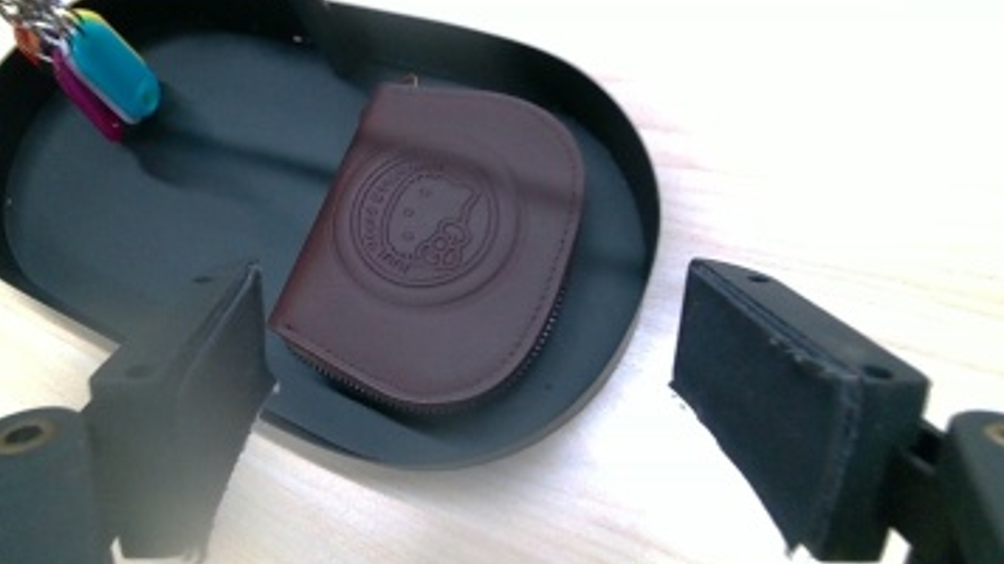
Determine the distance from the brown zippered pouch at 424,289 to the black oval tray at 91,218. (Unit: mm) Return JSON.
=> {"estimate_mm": 167}
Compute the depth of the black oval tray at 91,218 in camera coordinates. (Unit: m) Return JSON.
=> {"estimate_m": 0.268}
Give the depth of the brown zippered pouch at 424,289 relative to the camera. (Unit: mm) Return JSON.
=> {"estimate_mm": 191}
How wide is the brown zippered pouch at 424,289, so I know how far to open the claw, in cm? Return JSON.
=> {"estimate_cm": 8.2}
